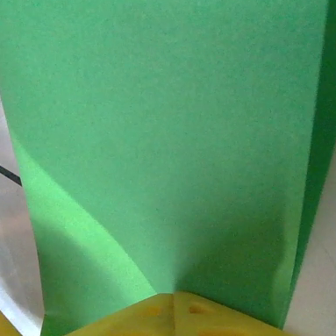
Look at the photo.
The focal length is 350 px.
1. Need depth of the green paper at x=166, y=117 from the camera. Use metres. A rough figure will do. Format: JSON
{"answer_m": 0.08}
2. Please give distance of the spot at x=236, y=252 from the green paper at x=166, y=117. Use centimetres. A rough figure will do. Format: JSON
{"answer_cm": 3}
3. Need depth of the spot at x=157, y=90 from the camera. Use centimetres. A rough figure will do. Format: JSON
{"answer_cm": 8}
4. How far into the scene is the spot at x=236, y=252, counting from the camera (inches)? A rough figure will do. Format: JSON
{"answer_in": 3}
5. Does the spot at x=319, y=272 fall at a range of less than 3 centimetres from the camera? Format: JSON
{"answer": false}
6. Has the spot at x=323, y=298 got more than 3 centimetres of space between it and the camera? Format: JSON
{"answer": true}
